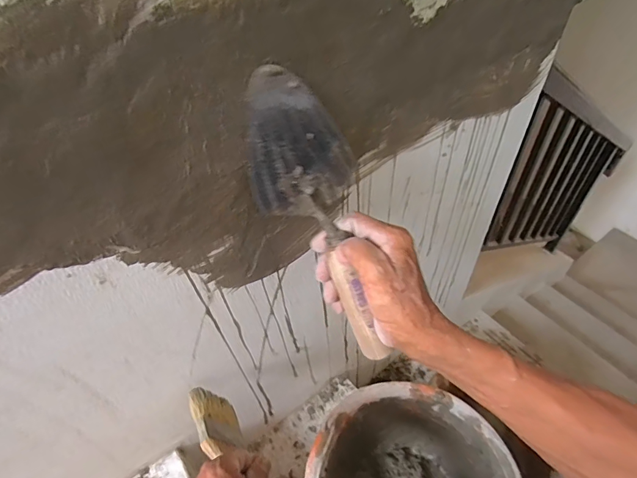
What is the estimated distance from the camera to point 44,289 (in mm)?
280

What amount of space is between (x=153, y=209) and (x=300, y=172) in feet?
0.397

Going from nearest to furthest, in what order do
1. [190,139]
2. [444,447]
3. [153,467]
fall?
1. [190,139]
2. [153,467]
3. [444,447]

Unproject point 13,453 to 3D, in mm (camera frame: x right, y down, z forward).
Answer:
(-262, 185, 347)

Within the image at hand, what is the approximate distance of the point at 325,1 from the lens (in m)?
0.280

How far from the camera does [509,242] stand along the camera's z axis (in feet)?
4.124

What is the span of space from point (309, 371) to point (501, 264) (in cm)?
109.6

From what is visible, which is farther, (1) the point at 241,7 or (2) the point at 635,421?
(2) the point at 635,421

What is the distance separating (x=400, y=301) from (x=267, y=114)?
0.178 m

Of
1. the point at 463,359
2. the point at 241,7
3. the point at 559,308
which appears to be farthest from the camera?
the point at 559,308

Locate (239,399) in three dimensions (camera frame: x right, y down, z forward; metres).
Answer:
(-0.108, 0.218, 0.548)

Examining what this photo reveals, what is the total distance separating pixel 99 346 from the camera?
343 millimetres

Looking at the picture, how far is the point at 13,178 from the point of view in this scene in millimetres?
226

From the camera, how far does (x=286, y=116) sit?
0.310 meters

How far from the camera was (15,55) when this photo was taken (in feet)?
0.635

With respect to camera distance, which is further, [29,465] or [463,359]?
[29,465]

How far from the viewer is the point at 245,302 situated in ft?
1.435

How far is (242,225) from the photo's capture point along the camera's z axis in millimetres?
364

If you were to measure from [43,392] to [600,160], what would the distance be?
1.514m

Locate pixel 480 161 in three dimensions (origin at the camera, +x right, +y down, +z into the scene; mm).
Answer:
(240, -114, 597)

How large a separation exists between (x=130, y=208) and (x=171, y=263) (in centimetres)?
7.1

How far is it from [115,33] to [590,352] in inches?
60.12

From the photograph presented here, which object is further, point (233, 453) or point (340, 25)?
point (233, 453)
